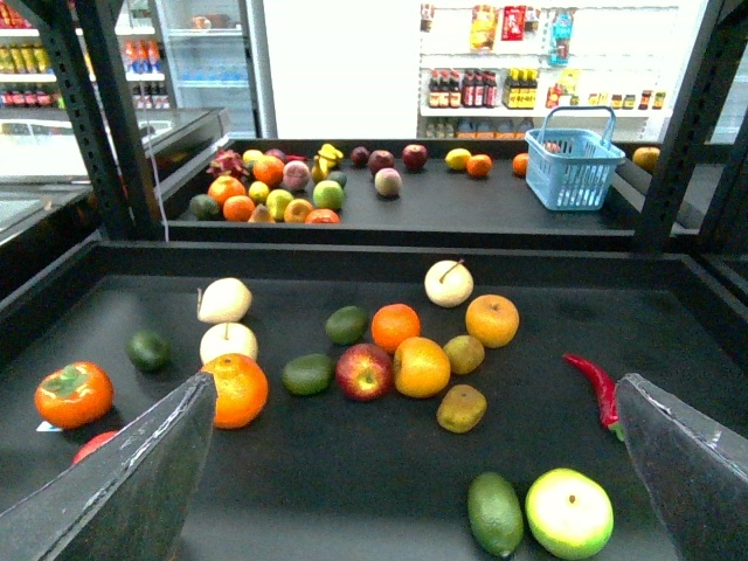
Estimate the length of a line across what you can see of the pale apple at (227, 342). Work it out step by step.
True size ≈ 8.4 cm
Opposite edges: (200, 345), (256, 340)
Apparent size = √((256 − 200)² + (345 − 340)²) = 56 px
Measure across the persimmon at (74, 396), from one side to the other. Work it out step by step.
True size ≈ 8.3 cm
Opposite edges: (60, 368), (88, 424)
Apparent size = √((88 − 60)² + (424 − 368)²) = 63 px
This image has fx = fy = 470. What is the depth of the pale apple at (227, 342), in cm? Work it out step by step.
Depth = focal length × true size / apparent size = 470 × 8.4 / 56 = 70.5 cm
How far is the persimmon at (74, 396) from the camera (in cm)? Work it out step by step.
Depth = focal length × true size / apparent size = 470 × 8.3 / 63 = 61.9 cm
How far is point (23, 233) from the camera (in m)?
0.91
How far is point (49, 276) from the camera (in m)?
0.85
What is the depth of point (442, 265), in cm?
89.0
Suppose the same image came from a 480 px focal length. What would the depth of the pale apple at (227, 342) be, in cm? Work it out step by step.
Depth = focal length × true size / apparent size = 480 × 8.4 / 56 = 72.0 cm
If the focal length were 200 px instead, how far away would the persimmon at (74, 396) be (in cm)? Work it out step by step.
Depth = focal length × true size / apparent size = 200 × 8.3 / 63 = 26.3 cm
